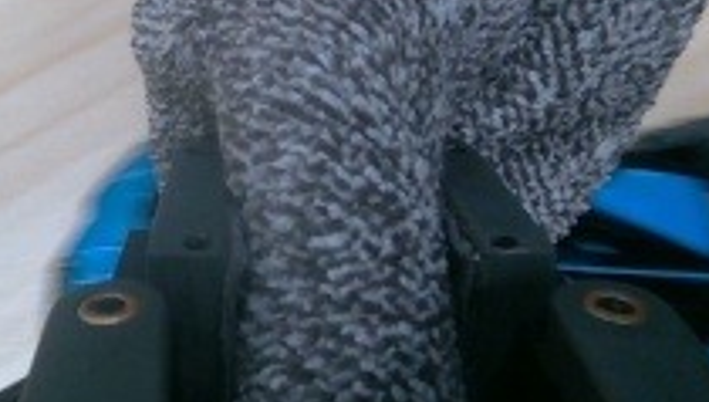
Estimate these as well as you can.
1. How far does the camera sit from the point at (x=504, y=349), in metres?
approximately 0.077 m
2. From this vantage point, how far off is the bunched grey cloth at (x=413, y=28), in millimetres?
approximately 87 mm
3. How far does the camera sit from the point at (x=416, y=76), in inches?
approximately 3.4 in
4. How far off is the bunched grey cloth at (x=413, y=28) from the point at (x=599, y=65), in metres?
approximately 0.031 m
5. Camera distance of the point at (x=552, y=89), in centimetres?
approximately 10.3 cm
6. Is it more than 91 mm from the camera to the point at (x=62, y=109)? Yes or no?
yes
